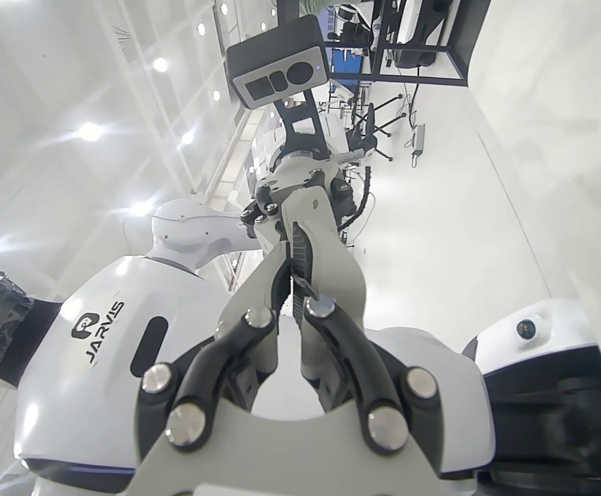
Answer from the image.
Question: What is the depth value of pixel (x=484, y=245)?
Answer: 138 cm

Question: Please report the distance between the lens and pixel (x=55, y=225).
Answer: 307 cm

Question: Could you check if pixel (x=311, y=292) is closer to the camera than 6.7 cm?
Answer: nope

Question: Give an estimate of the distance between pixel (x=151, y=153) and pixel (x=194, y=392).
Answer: 502 cm

